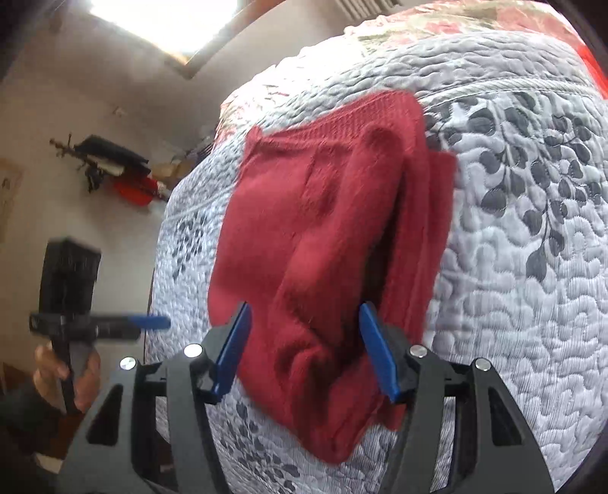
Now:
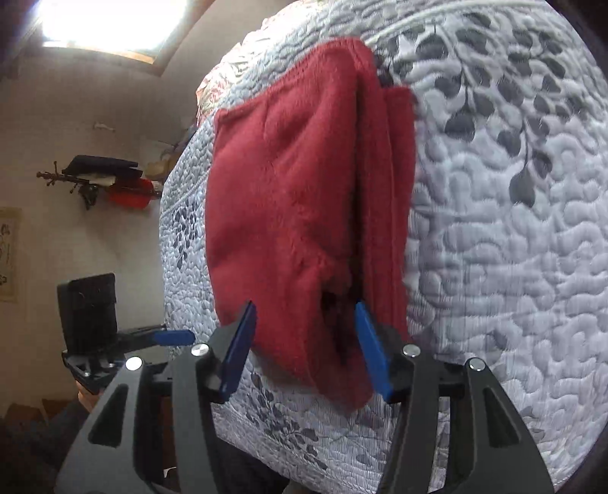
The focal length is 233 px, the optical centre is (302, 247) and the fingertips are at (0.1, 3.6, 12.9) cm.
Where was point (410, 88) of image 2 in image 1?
[456, 156]
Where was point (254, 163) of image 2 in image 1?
[280, 194]
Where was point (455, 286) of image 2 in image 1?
[466, 347]
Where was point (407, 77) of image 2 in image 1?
[455, 146]
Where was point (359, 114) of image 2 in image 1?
[402, 171]
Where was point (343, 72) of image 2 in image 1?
[393, 124]
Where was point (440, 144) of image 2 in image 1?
[475, 216]
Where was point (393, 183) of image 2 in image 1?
[425, 244]
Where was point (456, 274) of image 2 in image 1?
[470, 337]
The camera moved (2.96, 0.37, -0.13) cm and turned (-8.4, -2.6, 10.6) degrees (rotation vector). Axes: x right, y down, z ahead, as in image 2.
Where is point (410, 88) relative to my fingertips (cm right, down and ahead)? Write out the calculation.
In image 1: (456, 156)
Lens distortion: too large to triangulate
Depth by eye ~ 11.7 cm
Right of the camera ~ 7.3 cm
Down from the camera ~ -10.8 cm
From the fingertips = (right, down, depth) - fingertips = (7.3, -10.8, 11.7) - (0.1, 3.6, 12.9) = (7.2, -14.4, -1.2) cm
Between the fingers? no
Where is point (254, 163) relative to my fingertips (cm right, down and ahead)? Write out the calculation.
In image 1: (280, 194)
Lens distortion: too large to triangulate
Depth by eye ~ 19.8 cm
Right of the camera ~ -4.4 cm
Down from the camera ~ -7.6 cm
From the fingertips = (right, down, depth) - fingertips = (-4.4, -7.6, 19.8) - (0.1, 3.6, 12.9) = (-4.5, -11.2, 6.9) cm
Between the fingers? no
